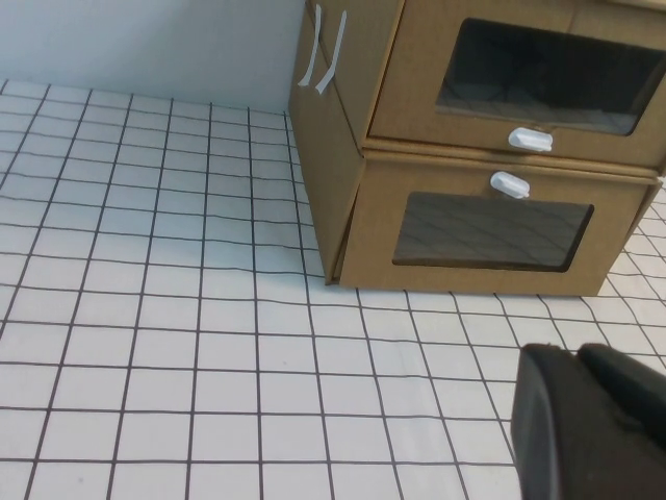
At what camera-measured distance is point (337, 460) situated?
44.7 centimetres

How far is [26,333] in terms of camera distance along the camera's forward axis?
480 millimetres

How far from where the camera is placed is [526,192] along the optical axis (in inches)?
21.15

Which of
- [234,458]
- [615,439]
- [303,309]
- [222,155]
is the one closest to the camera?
[615,439]

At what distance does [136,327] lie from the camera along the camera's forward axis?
50.5 centimetres

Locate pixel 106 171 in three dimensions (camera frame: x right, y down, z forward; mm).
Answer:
(-227, -91, 656)

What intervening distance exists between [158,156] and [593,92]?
1.445 feet

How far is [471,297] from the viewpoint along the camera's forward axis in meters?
0.612

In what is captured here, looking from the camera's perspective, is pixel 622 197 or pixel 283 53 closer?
pixel 622 197

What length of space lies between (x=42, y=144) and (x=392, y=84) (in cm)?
40.1

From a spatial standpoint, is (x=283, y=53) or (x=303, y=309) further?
(x=283, y=53)

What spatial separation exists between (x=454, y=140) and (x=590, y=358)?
42.2 cm

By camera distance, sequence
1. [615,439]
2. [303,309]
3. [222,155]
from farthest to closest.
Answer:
1. [222,155]
2. [303,309]
3. [615,439]

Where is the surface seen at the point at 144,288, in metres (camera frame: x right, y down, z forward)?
(-0.155, 0.025, 0.538)

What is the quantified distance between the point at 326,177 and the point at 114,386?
275 millimetres

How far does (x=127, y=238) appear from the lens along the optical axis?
584mm

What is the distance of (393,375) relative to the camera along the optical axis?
1.693 feet

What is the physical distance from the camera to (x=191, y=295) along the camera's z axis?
0.543 metres

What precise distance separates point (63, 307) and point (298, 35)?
443 millimetres

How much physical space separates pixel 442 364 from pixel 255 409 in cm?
16.8

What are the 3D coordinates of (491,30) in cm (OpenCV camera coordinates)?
(11.9, -16.5, 45.8)

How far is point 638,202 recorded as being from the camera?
0.576 metres
